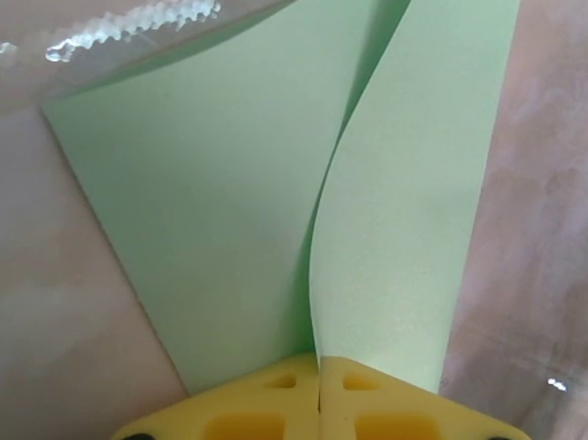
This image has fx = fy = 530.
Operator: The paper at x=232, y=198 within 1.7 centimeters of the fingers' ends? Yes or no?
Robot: no
